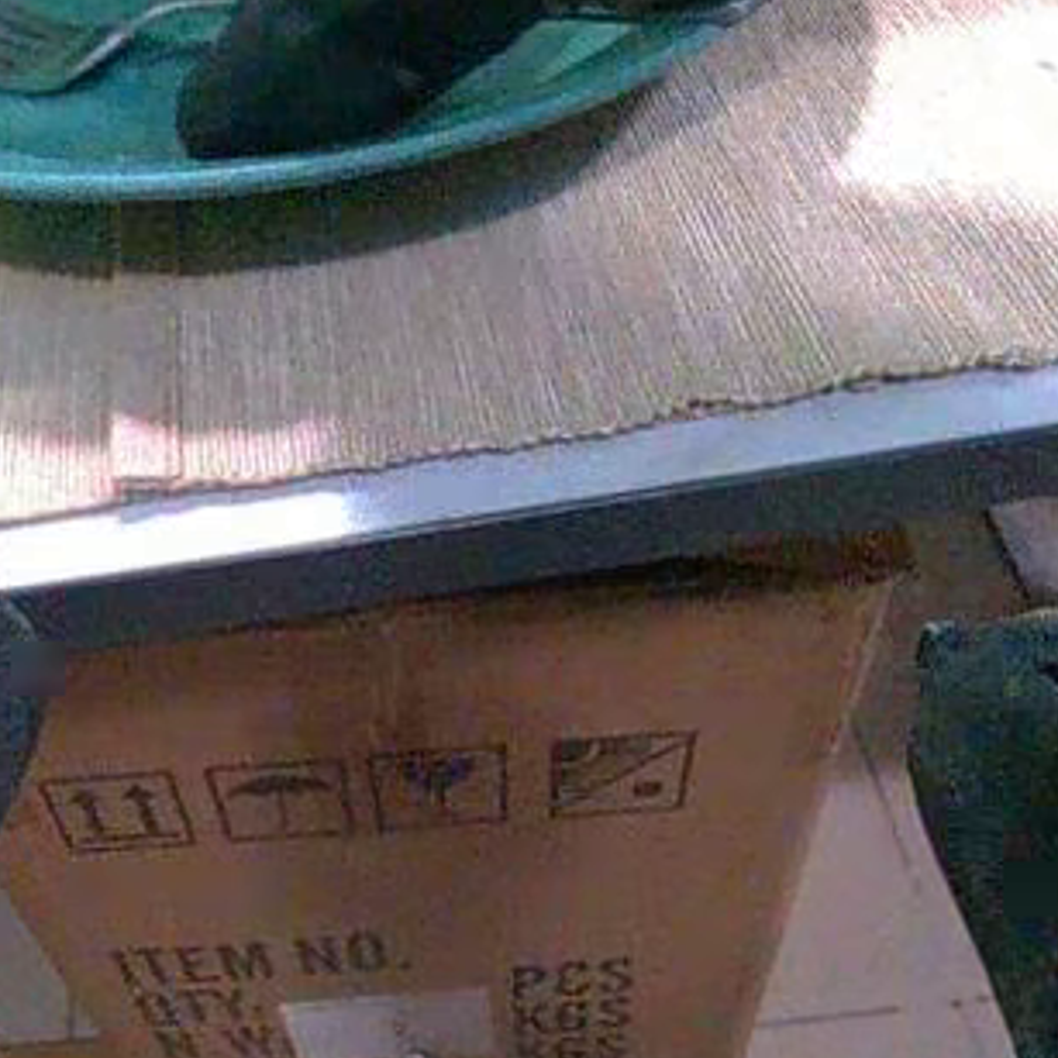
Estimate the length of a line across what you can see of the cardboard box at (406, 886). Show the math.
Physical size: about 30.0 cm
Opposite edges: (39, 936), (808, 833)
Size in the image = sqrt((808 - 39)^2 + (936 - 833)^2) = 776 px
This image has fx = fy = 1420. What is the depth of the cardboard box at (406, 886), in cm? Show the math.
Distance = focal length * physical size / size in the image = 1420 * 30.0 / 776 = 54.9 cm
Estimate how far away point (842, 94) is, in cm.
24.6
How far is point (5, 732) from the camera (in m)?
0.09
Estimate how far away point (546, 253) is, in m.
0.23
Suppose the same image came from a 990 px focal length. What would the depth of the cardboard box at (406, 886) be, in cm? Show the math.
Distance = focal length * physical size / size in the image = 990 * 30.0 / 776 = 38.3 cm
